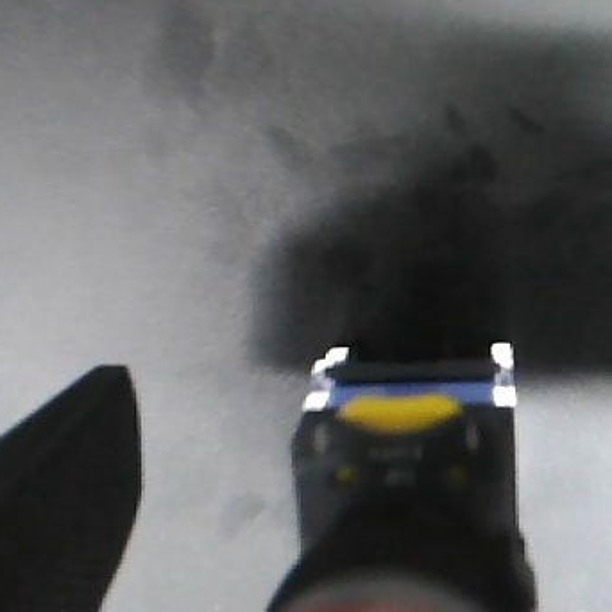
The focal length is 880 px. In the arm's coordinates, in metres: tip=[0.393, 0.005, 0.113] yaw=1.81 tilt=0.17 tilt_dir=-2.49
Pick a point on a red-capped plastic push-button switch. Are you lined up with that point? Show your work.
Red-capped plastic push-button switch: pixel (403, 544)
Spot straight below the gripper: (428, 422)
Gap right in the picture ≈ -0.002 m
Gap up in the picture ≈ -0.008 m
Picture right, in the arm's axes = (cos(yaw), sin(yaw)) = (cos(1.81), sin(1.81)) = (-0.237, 0.972)
Picture up, in the arm's axes = (-sin(yaw), cos(yaw)) = (-0.972, -0.237)
Move = gap right · picture right + gap up · picture up = -0.002 · (-0.237, 0.972) + (-0.008) · (-0.972, -0.237) = (0.008, 0.000) m
New position = tip + move = (0.393, 0.005) + (0.008, 0.000) = (0.401, 0.005) m
Length of the move = √(0.008² + 0.000²) = 0.008 m
Lined up (within 0.02 m)? 0.008 < 0.02, so yes
